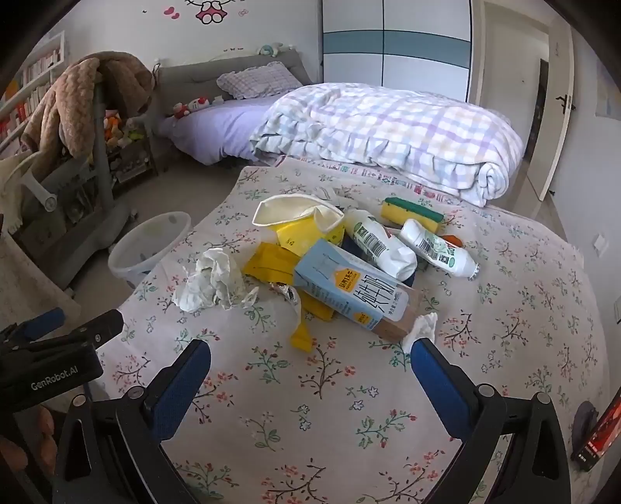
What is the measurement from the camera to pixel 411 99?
42.0 cm

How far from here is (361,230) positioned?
0.260 meters

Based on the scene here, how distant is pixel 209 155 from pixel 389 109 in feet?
3.173

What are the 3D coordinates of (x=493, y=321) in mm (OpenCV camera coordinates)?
(220, 59, 225)

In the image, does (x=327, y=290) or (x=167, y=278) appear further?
(x=167, y=278)

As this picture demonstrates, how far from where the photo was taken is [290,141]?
1.818 feet

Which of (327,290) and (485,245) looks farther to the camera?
(485,245)

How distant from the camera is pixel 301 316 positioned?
0.224 meters

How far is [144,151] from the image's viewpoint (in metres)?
1.310

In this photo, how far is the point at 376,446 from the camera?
0.152m

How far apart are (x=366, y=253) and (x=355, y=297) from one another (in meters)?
0.069

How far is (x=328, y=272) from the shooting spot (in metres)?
0.220

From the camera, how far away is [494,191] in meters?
0.324

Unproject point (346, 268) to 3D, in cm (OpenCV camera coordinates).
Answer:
(3.3, -0.4, 22.8)

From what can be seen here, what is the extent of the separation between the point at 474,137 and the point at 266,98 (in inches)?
54.57

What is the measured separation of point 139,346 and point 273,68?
220.2 cm

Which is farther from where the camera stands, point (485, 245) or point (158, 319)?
point (485, 245)

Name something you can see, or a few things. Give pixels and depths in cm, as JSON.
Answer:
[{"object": "crushed yellow paper cup", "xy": [298, 221], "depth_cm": 28.6}, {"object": "small white tissue scrap", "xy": [423, 326], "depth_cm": 20.0}, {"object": "pale blue milk carton", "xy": [349, 290], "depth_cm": 21.1}]
